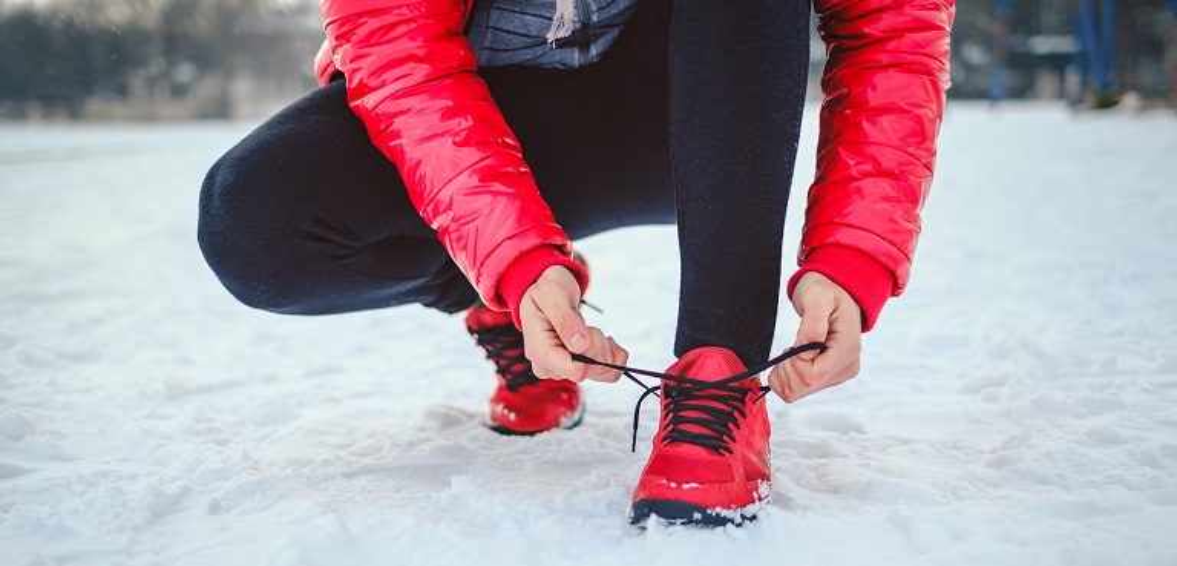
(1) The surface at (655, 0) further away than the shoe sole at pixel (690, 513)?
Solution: Yes.
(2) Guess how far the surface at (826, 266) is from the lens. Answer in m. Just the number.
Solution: 0.855
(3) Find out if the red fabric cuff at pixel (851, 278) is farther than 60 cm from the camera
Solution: Yes.
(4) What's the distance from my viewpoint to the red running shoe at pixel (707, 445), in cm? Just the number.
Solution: 86.5
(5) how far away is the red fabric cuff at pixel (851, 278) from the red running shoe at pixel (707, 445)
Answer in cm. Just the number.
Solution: 16.4
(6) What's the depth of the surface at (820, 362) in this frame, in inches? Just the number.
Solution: 32.6
